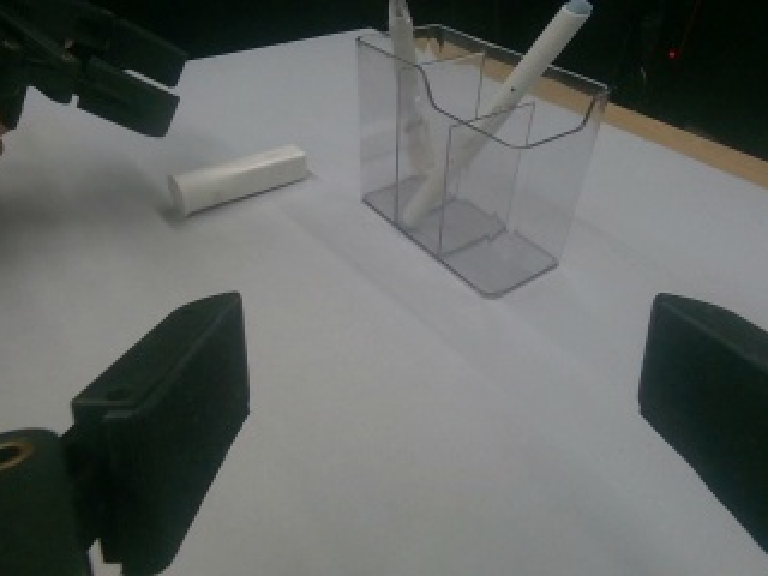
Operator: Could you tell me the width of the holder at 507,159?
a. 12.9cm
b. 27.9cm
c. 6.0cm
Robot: a
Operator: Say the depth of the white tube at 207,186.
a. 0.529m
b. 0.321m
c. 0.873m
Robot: b
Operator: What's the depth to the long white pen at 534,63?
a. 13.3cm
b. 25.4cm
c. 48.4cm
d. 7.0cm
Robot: b
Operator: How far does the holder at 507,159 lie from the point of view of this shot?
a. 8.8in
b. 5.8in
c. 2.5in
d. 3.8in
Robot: a
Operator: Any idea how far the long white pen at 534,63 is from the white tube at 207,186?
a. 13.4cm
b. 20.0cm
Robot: b
